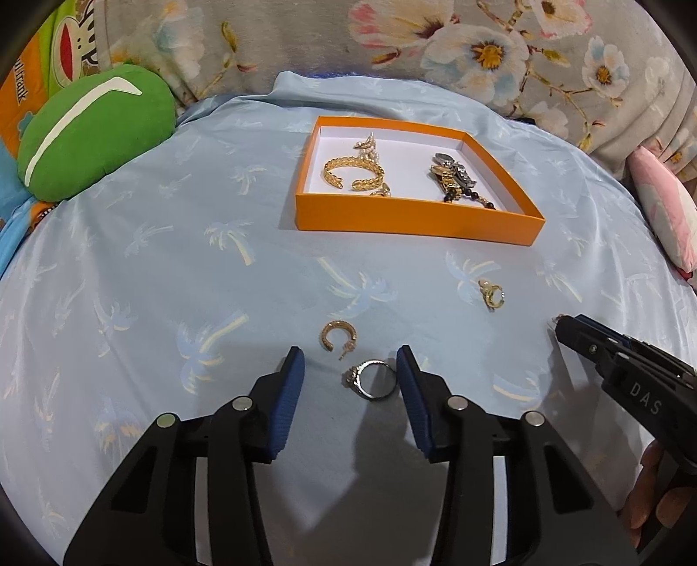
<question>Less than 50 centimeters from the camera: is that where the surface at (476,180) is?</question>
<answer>yes</answer>
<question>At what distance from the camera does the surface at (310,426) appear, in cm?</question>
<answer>Approximately 10.6 centimeters.</answer>
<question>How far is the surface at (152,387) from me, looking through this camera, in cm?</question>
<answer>10.6 centimeters.</answer>
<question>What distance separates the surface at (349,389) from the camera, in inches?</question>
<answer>About 4.7 inches.</answer>
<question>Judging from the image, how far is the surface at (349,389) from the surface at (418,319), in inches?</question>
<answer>Around 2.2 inches.</answer>
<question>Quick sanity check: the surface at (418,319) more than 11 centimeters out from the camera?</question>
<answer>yes</answer>
